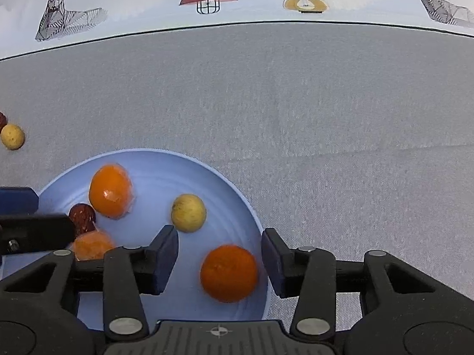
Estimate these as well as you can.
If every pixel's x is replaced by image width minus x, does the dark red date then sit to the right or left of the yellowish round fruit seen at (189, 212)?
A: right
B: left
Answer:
A
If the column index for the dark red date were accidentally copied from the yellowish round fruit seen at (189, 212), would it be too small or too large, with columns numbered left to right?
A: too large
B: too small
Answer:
A
